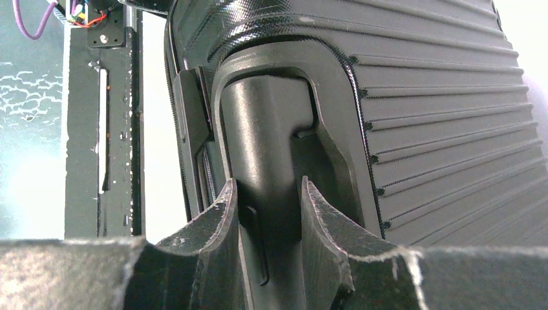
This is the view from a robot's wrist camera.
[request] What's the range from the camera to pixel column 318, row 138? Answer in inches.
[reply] About 6.0 in
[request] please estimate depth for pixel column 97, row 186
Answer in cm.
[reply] About 49.5 cm
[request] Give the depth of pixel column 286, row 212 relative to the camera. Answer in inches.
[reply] About 5.3 in
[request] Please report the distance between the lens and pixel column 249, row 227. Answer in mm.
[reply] About 132 mm
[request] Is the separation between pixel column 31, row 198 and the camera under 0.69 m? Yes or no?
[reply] Yes
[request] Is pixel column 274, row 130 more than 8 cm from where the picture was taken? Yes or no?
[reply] Yes
